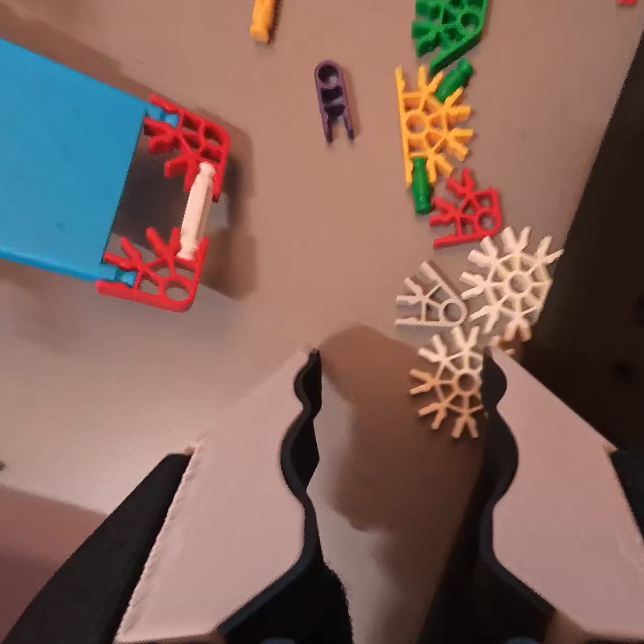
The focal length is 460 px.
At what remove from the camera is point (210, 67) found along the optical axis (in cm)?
18.2

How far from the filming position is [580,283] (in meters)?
0.138

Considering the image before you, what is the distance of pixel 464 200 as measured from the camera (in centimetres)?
16.2

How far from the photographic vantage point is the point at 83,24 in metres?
0.190

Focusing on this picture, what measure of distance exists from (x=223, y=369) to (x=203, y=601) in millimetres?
107

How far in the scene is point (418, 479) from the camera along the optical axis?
5.96 inches

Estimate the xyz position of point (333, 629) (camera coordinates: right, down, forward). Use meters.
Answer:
(0.004, 0.107, 0.147)

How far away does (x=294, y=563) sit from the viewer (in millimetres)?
67

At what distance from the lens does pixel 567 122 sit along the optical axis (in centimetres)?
16.1

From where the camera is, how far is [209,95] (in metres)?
0.181

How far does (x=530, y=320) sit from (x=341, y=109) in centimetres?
9.4

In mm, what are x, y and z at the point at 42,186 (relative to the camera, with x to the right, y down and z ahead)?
(-69, -32, 145)

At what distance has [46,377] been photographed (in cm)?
17.6

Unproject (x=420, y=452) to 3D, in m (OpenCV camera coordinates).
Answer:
(0.035, 0.046, 0.153)
